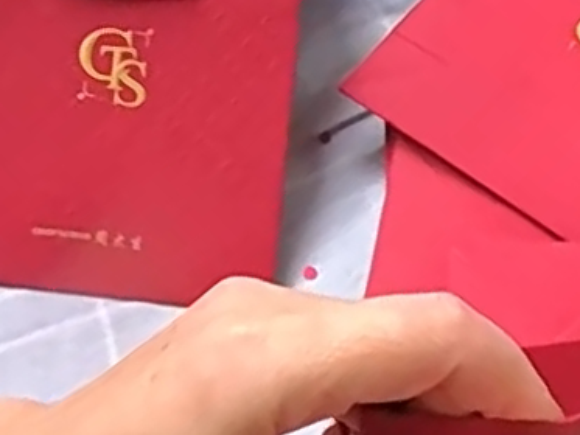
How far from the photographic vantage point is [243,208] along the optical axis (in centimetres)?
35.9

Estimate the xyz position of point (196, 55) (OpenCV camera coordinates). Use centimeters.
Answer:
(-3.6, -6.3, 35.3)

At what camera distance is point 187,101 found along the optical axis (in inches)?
13.90

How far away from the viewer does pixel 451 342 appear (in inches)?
7.38

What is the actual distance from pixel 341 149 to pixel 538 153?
0.261ft

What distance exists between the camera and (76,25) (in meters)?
0.352

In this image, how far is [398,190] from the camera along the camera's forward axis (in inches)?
14.49

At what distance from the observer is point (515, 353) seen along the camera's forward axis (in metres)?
0.195

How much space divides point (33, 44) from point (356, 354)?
0.225 m

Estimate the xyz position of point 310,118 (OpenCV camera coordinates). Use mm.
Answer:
(8, -43, 404)

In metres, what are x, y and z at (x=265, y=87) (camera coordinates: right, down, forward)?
(-0.010, -0.050, 0.354)

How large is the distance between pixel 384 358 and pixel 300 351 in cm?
1.6

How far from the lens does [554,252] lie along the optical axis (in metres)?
0.335

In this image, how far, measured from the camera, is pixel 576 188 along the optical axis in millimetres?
352

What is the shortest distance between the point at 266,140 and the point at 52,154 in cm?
8.3

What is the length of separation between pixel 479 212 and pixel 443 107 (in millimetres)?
46

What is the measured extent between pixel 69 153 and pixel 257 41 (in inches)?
3.31

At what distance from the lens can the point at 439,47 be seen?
1.263ft
